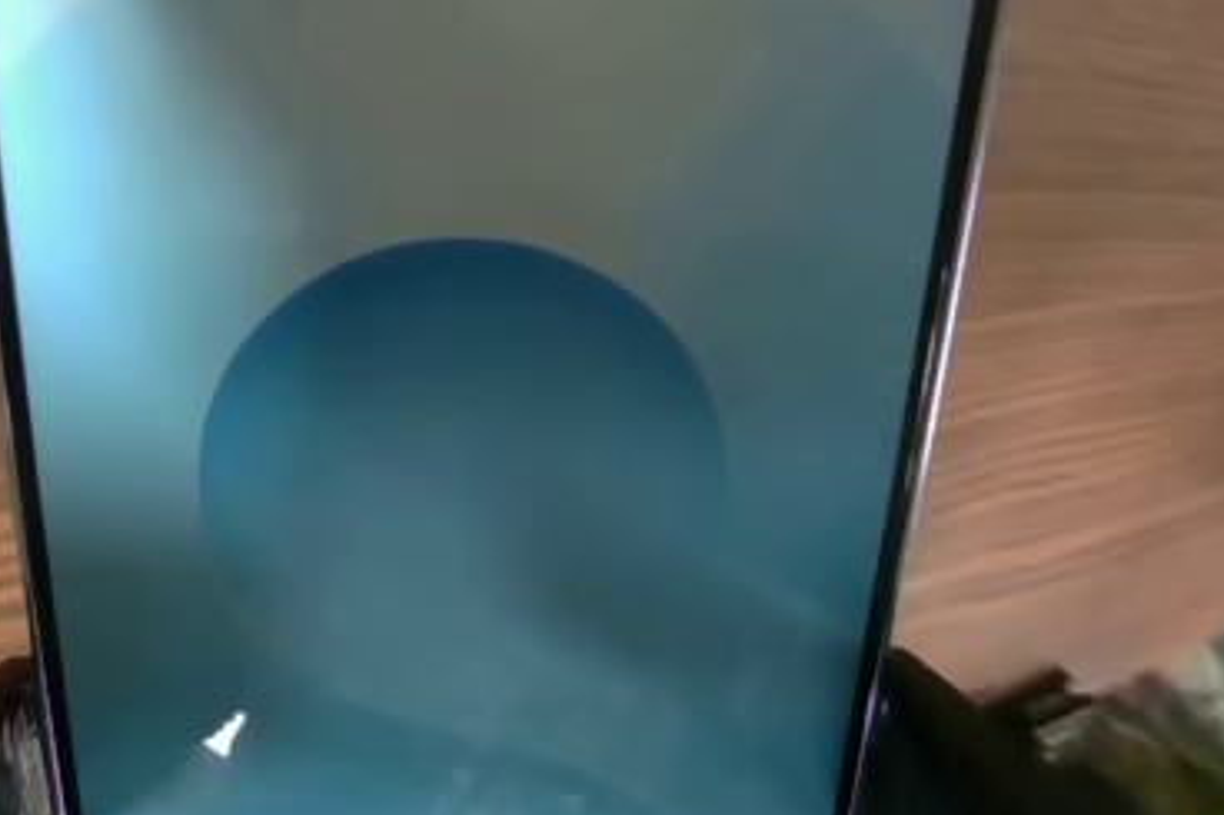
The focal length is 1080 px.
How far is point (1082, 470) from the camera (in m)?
0.339
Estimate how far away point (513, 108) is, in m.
0.075
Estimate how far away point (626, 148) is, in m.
0.076
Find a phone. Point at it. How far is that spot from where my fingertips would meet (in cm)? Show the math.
Where the fingertips would meet: pixel (445, 713), depth ~ 9.5 cm
Phone: pixel (470, 131), depth ~ 7.5 cm
Forward = object depth - fingertip depth = 7.5 - 9.5 = -2.0 cm
Right of the fingertips ~ 0.2 cm
Down from the fingertips ~ -4.8 cm
Straight-line distance = sqrt(forward**2 + right**2 + down**2) = sqrt((-2.0)**2 + 0.2**2 + (-4.8)**2) = 5.2 cm
